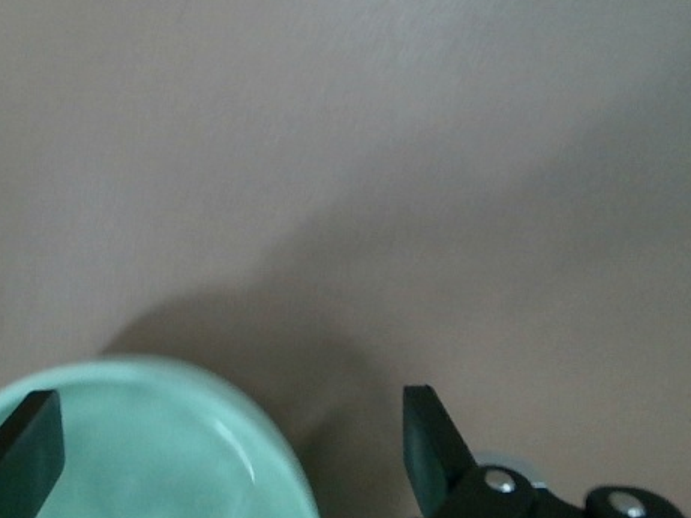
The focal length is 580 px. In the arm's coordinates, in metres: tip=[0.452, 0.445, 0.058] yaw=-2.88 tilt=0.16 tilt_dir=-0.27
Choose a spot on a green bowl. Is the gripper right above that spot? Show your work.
Green bowl: at (174, 457)
Where the gripper would land: (265, 333)
Gap right in the image ≈ -0.032 m
Gap up in the image ≈ -0.041 m
Image right, in the arm's axes = (cos(yaw), sin(yaw)) = (cos(-2.88), sin(-2.88)) = (-0.966, -0.259)
Image up, in the arm's axes = (-sin(yaw), cos(yaw)) = (0.259, -0.966)
Move = gap right · image right + gap up · image up = -0.032 · (-0.966, -0.259) + (-0.041) · (0.259, -0.966) = (0.020, 0.048) m
Target = tip + move = (0.452, 0.445) + (0.020, 0.048) = (0.472, 0.493) m
Distance to move = √(0.020² + 0.048²) = 0.052 m
Lined up (within 0.02 m)? 0.052 ≥ 0.02, so no
